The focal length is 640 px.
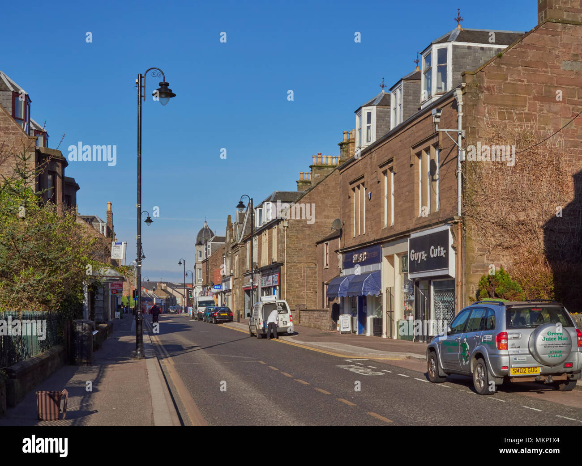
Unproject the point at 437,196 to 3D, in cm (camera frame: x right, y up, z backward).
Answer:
(583, 144, -2555)

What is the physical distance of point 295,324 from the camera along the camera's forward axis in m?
46.0

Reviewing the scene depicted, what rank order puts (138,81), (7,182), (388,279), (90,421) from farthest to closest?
(388,279), (138,81), (7,182), (90,421)

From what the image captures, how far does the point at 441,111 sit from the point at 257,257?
41.5 meters

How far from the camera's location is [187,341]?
29.8 m

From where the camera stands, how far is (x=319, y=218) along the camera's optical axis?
5047 cm

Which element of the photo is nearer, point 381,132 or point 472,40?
point 472,40

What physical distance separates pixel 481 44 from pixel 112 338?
21.1 metres

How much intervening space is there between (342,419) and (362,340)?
1922 centimetres

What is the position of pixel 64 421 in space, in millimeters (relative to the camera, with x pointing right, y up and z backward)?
(-3164, -2638, -8961)

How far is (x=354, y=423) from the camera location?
364 inches

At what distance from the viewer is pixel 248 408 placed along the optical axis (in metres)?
10.7

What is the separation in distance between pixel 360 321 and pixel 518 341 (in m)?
22.9

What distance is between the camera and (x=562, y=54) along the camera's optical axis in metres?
24.3

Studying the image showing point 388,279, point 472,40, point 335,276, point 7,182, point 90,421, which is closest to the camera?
point 90,421

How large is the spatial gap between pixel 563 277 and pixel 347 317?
14.4 m

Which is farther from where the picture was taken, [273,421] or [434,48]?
[434,48]

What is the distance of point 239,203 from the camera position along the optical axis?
156 ft

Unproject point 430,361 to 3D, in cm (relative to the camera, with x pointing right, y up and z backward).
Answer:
(317, -291, -1452)

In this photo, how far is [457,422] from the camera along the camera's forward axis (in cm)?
920

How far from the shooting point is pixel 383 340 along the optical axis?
2864 centimetres

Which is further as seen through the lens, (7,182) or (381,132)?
(381,132)
